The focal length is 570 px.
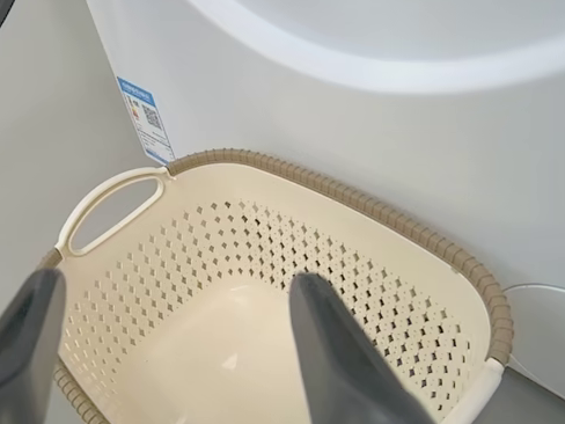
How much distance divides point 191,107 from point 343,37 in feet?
0.61

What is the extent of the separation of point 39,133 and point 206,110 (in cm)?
39.1

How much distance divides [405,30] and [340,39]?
0.147 feet

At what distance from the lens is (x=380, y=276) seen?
40.4cm

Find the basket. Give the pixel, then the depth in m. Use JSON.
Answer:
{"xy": [368, 211], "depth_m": 0.386}

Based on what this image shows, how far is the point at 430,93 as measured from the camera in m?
0.31

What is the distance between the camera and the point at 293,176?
0.42 metres

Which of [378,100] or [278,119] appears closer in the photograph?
[378,100]

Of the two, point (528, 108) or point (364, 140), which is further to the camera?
point (364, 140)

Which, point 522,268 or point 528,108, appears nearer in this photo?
point 528,108

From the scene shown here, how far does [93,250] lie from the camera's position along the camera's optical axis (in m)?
0.42

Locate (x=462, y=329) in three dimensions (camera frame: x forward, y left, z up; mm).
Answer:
(361, -102, -68)

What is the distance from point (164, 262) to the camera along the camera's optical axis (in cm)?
47.1

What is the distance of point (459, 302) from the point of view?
1.180 ft

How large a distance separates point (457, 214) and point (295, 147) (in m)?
0.12

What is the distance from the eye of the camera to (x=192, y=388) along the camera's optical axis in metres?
0.46

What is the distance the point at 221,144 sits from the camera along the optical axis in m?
0.49

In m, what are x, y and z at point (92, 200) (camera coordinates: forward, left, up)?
(0.408, 0.142, 0.008)
